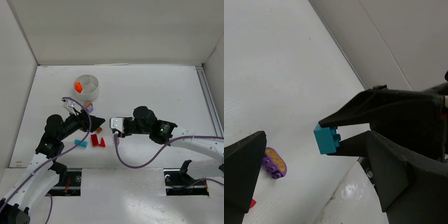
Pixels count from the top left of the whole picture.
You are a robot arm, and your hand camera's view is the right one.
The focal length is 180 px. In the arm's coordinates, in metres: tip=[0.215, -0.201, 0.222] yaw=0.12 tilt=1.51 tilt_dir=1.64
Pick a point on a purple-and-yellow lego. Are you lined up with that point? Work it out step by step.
Purple-and-yellow lego: pixel (274, 163)
Spot straight below the gripper: (228, 184)
Gap right in the picture ≈ 0.058 m
Gap up in the picture ≈ 0.040 m
Picture right, in the arm's axes = (cos(yaw), sin(yaw)) = (cos(0.12), sin(0.12)) = (0.993, 0.120)
Picture up, in the arm's axes = (-sin(yaw), cos(yaw)) = (-0.120, 0.993)
Move = gap right * picture right + gap up * picture up = 0.058 * (0.993, 0.120) + 0.040 * (-0.120, 0.993) = (0.053, 0.047) m
Goal = tip + move = (0.215, -0.201) + (0.053, 0.047) = (0.268, -0.154) m
Length of the move = sqrt(0.053^2 + 0.047^2) = 0.071 m
Lined up (within 0.02 m)? 0.071 >= 0.02, so no
